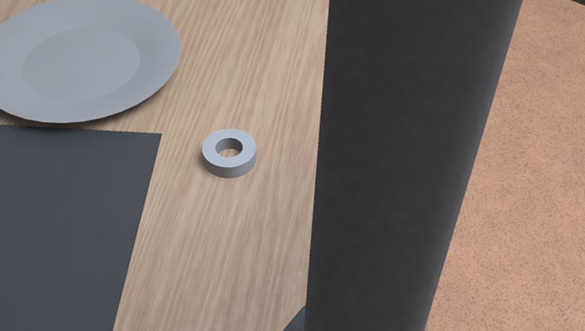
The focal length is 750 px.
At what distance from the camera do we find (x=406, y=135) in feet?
0.975

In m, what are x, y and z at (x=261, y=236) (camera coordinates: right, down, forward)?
(-0.034, 0.076, 0.803)

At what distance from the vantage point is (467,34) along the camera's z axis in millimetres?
263

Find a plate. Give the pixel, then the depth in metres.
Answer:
(84,58), 0.992 metres

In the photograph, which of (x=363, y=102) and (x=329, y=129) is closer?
(x=363, y=102)

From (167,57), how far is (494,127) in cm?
105.9

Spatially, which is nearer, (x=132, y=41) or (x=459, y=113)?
(x=459, y=113)

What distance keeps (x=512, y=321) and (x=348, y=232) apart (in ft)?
3.915

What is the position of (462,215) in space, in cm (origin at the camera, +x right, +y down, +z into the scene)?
(36.9, 10.9, 162.1)

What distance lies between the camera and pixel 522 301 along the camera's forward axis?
1475 millimetres

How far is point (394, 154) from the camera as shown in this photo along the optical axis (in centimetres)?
30.6

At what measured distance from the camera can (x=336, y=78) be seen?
0.302m

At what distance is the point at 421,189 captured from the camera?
322 millimetres

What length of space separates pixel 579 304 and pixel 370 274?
124.5 cm

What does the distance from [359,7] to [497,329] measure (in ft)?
4.180

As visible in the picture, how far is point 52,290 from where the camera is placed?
750 millimetres

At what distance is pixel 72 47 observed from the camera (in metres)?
1.007

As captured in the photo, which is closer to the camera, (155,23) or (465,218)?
(155,23)
